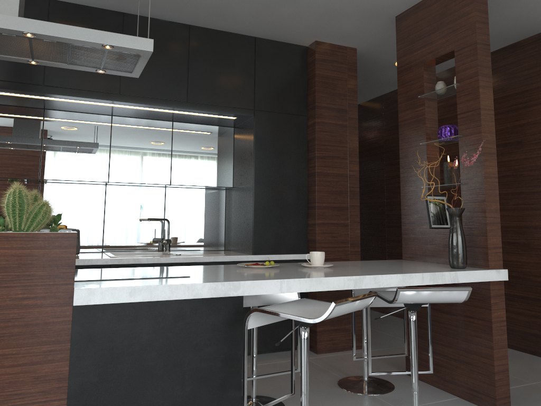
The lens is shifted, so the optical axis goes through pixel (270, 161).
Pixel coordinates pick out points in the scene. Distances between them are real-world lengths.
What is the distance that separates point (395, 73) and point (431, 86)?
5.52ft

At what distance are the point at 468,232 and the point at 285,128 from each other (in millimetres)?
1705

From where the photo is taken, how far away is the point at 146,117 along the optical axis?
3870mm

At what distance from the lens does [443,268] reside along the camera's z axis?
8.58 feet

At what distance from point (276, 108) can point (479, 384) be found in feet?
7.88

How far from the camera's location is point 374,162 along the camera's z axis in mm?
5666

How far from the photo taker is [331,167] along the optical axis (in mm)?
3881

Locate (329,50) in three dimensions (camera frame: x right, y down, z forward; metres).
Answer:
(0.51, -0.95, 4.01)

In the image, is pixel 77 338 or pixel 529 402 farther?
pixel 529 402

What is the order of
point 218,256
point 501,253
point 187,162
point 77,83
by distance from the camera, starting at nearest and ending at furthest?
1. point 501,253
2. point 77,83
3. point 218,256
4. point 187,162

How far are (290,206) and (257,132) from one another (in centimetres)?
67

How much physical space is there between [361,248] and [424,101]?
3.03 metres

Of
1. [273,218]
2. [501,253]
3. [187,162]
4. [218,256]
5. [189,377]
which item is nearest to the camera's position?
[189,377]

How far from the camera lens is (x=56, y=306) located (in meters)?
1.70

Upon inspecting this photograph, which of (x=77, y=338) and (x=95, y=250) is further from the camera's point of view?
(x=95, y=250)

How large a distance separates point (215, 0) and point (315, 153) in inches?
56.0

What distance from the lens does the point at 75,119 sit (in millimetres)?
3683

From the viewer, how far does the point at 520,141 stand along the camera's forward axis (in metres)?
3.87

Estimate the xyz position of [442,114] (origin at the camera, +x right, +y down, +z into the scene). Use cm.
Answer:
(173, -47, 469)

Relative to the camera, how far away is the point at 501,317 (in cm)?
260

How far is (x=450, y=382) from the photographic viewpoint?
280 centimetres

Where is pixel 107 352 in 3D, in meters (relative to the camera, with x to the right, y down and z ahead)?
(-0.67, 0.78, 1.91)

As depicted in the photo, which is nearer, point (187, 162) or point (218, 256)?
point (218, 256)
